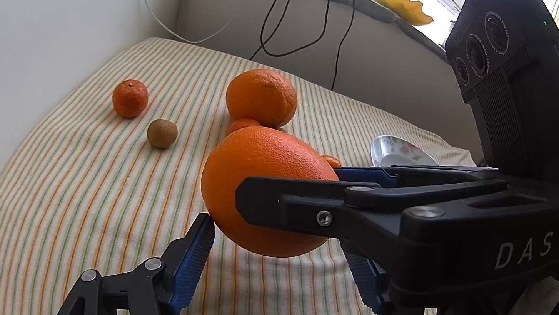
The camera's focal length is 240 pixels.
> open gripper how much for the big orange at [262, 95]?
Roughly 69 millimetres.
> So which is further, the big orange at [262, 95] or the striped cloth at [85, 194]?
The big orange.
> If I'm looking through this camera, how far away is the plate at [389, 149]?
Roughly 288 millimetres.
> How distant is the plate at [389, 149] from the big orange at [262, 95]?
Roughly 185 millimetres.
